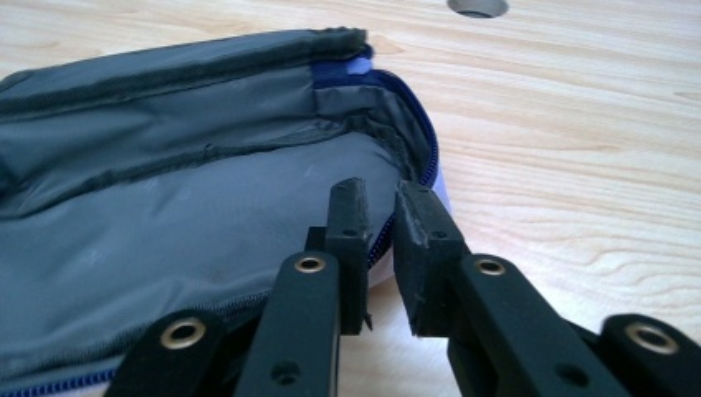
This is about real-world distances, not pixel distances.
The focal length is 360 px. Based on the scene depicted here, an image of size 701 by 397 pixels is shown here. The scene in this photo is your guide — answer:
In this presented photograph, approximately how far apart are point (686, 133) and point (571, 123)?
0.202 ft

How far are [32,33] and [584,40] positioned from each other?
420 mm

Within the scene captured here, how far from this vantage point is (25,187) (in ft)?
0.605

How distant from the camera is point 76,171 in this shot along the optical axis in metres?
0.191

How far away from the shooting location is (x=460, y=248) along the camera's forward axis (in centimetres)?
7.7

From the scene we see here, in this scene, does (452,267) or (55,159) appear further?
(55,159)

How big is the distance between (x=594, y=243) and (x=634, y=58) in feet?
0.557

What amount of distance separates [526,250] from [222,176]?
0.155 meters

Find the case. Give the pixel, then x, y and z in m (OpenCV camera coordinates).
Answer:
[190, 205], at (-0.081, 0.004, 0.183)

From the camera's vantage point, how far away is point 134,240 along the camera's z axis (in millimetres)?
169

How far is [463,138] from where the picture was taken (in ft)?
0.657

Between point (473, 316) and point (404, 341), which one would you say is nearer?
point (473, 316)

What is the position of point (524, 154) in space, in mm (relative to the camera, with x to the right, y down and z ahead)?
(94, -23, 192)

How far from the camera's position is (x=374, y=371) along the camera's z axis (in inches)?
5.03

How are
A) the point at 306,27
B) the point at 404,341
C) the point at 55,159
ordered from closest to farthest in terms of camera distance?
the point at 404,341 < the point at 55,159 < the point at 306,27

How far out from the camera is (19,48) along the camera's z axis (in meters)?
0.266

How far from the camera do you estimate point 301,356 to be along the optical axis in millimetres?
51

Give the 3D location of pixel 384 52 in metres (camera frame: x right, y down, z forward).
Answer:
(0.025, -0.104, 0.255)
